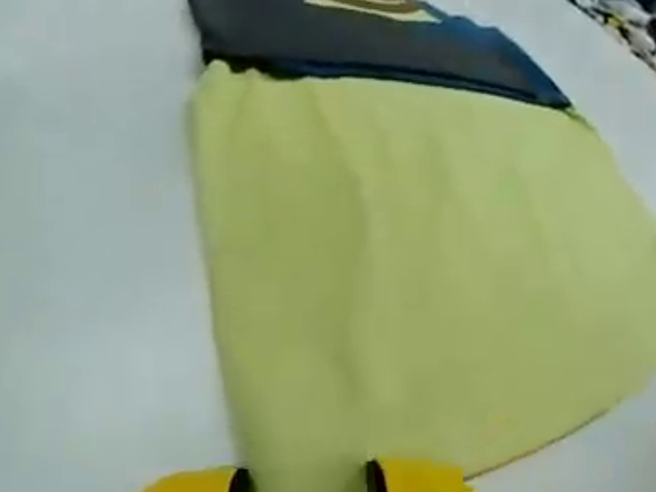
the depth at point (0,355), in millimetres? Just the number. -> 114
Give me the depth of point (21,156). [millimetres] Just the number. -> 168
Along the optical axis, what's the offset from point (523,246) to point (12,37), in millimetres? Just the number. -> 32
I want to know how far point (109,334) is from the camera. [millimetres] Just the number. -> 131
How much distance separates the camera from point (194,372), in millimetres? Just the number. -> 132
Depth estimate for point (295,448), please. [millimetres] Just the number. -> 124
